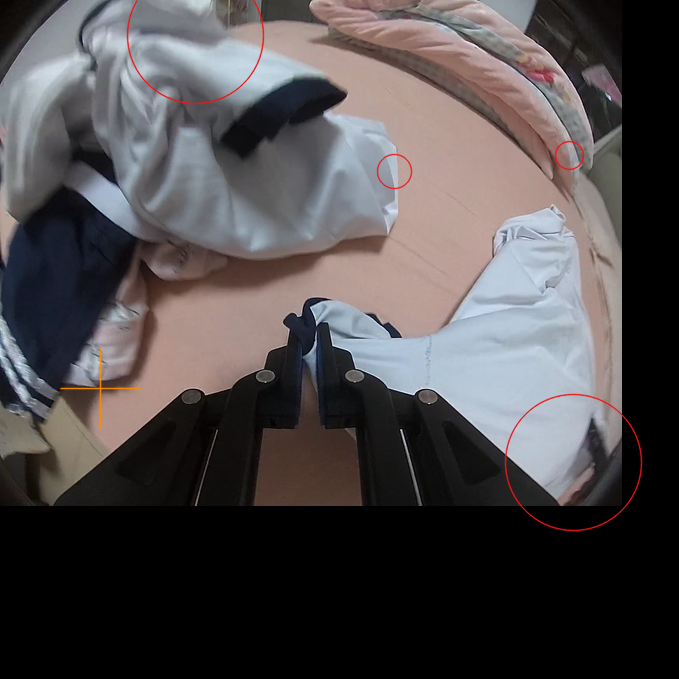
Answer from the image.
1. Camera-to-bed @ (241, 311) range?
About 15.5 centimeters from the camera.
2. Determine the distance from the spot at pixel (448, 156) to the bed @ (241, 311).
I'd say 33.0 centimeters.
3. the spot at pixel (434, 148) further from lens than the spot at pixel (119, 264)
yes
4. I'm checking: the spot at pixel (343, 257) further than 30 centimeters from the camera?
no
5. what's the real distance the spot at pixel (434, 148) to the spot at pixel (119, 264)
Estimated: 36.9 centimeters.
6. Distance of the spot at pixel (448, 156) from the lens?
The camera is 27.4 centimeters from the spot at pixel (448, 156).
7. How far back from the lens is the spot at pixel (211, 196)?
The depth is 10.8 centimeters.
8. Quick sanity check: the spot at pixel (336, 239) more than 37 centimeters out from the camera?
no
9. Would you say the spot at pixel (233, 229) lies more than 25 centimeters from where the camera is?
no
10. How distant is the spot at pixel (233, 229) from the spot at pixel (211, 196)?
~2.1 centimeters
